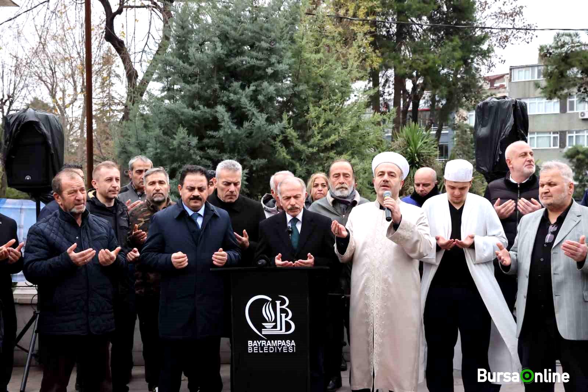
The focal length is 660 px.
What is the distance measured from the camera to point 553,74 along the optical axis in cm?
2055

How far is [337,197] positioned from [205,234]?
1621mm

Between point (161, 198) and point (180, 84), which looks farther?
point (180, 84)

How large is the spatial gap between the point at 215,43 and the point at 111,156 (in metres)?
7.22

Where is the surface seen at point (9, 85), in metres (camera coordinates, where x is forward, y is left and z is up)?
(26.94, 11.69, 4.55)

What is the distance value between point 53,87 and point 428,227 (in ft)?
66.1

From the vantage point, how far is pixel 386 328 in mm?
5273

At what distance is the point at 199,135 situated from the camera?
35.3ft

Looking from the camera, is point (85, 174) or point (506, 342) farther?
point (85, 174)

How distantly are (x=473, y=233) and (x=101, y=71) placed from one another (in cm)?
1470

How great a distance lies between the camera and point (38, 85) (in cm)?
2484

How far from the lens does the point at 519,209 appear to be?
6094 mm

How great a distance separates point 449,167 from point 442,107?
26822 millimetres

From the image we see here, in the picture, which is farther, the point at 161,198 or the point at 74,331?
the point at 161,198

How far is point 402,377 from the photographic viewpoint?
523 centimetres

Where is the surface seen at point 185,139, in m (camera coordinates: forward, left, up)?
(10.38, 1.73, 0.90)

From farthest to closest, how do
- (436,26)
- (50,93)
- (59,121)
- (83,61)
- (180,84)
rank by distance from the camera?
(436,26) > (50,93) > (83,61) > (180,84) > (59,121)

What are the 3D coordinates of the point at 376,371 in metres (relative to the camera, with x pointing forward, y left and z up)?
(5.26, -0.67, -1.41)

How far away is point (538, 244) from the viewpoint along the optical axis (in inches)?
199

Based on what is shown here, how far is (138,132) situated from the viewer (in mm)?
11102

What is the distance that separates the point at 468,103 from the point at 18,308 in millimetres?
27254

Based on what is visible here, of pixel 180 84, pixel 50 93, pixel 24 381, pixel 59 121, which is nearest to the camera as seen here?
pixel 24 381

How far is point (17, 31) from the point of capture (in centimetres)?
1628
